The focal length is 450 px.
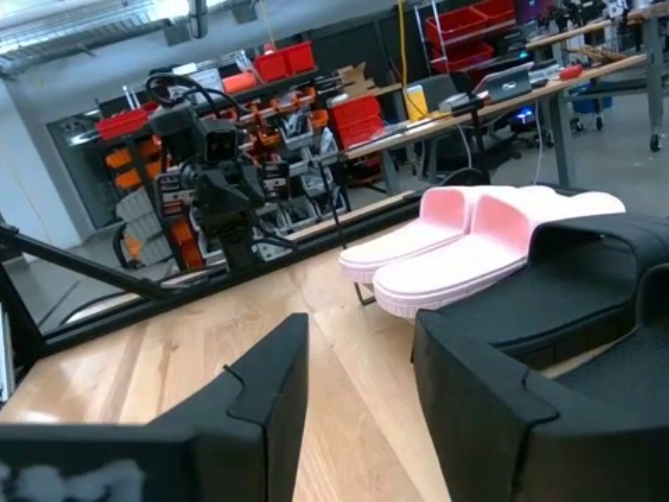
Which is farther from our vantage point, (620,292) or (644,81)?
(644,81)

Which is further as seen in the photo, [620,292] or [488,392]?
[620,292]

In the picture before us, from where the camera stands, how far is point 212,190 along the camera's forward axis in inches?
22.21

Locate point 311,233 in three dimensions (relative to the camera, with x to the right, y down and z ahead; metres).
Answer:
(-0.044, -0.032, 0.837)

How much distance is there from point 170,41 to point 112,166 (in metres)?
3.191

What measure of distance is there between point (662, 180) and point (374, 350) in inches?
123.06

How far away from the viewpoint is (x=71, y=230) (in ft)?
17.075

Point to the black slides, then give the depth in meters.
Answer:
(648,301), 0.254 meters

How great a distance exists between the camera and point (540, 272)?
1.114ft

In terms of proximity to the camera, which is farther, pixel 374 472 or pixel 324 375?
pixel 324 375

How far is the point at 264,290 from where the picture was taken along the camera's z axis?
0.694 m

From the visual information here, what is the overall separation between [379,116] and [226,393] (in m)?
2.716

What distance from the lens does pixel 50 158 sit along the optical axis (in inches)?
201.72

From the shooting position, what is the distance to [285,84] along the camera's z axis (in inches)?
89.84

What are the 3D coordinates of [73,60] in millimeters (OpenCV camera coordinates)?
(-3016, -2193, 5035)

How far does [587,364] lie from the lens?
23.6 centimetres

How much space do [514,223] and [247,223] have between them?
0.449m

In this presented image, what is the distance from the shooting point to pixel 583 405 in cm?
6.3
